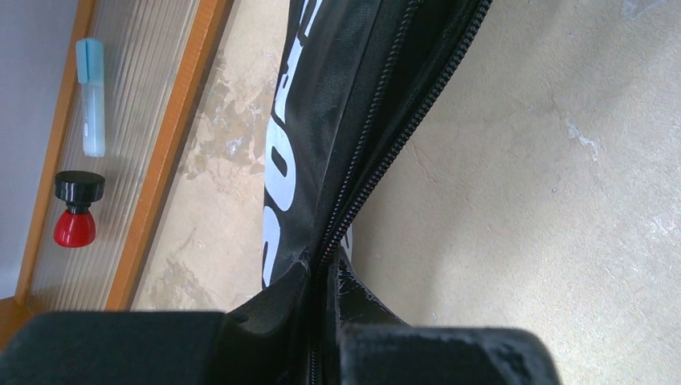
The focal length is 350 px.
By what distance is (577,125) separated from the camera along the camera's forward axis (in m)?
0.202

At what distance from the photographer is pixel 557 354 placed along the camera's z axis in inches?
8.48

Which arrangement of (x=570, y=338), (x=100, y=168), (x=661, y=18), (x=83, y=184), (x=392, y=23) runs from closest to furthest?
1. (x=392, y=23)
2. (x=661, y=18)
3. (x=570, y=338)
4. (x=83, y=184)
5. (x=100, y=168)

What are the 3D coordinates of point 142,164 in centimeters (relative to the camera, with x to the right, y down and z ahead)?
(-21.2, -3.2, 35.8)

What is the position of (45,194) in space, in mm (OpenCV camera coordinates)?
(-364, -2, 413)

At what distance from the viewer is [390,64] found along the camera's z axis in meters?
0.097

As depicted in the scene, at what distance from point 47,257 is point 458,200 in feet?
1.650

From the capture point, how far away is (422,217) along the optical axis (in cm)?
24.6

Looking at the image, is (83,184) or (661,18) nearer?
(661,18)

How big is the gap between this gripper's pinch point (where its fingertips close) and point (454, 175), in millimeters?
125

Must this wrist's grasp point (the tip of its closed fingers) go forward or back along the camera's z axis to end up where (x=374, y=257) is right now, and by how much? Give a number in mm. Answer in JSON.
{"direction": "forward", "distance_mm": 115}

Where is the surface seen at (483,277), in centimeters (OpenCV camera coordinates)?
(9.3, 5.5, 23.1)

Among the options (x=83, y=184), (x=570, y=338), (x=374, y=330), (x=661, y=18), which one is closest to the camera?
(x=374, y=330)

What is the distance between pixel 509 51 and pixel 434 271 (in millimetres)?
153

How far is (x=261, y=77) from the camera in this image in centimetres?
29.3

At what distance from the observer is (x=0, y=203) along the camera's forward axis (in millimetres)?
410

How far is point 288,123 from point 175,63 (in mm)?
223

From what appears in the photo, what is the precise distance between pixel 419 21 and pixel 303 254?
8.7cm

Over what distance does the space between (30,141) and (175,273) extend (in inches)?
9.69

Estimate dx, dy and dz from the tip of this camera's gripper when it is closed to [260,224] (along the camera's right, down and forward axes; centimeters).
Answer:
(-6.7, 0.0, 15.7)

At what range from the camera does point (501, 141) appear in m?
0.220

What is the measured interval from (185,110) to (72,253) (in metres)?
0.255

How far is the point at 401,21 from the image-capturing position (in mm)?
93

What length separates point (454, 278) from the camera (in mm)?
239

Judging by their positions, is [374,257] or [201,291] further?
[201,291]

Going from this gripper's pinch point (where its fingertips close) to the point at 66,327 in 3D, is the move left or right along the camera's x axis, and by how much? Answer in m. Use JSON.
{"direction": "left", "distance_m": 0.019}

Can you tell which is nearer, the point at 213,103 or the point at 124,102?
the point at 213,103
